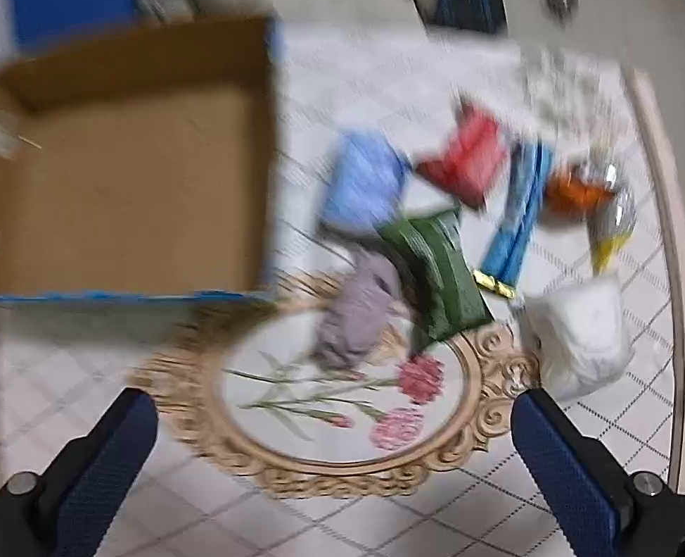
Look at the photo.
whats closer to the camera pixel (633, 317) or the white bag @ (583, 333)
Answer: the white bag @ (583, 333)
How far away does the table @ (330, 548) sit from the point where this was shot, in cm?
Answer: 35.0 centimeters
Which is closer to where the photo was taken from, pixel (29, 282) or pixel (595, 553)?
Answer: pixel (595, 553)
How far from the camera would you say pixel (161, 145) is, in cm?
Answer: 40.2 centimeters
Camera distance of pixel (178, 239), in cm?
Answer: 38.7 centimeters
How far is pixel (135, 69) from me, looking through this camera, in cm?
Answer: 37.1 centimeters
